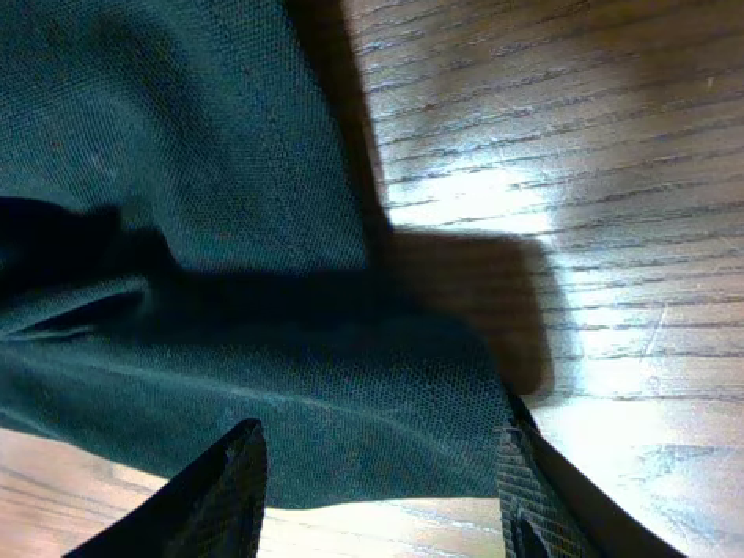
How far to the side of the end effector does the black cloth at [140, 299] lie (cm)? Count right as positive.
-7.1
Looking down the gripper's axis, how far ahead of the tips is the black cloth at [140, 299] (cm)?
6.1
